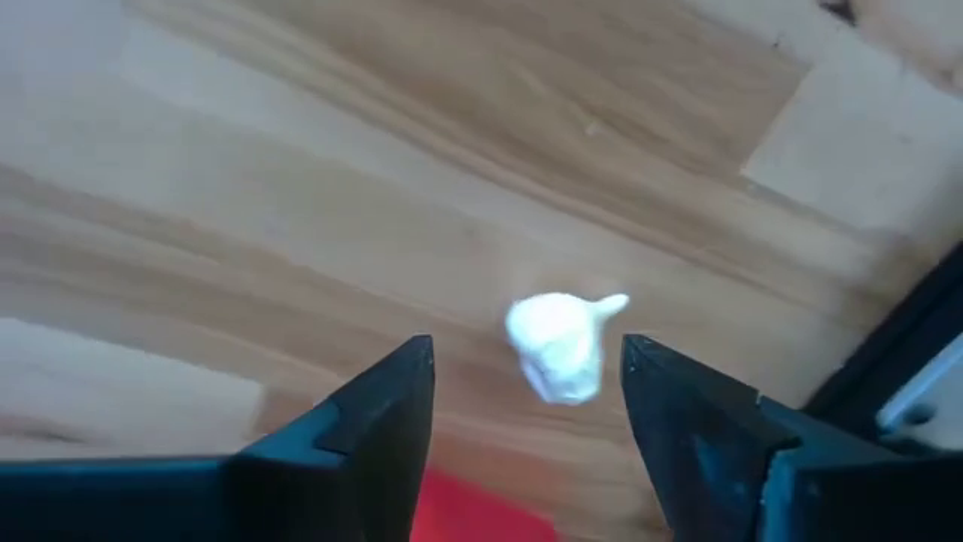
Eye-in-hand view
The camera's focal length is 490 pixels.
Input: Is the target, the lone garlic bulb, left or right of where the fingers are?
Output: Right.
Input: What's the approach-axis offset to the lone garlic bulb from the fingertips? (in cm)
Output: 4.2 centimeters.
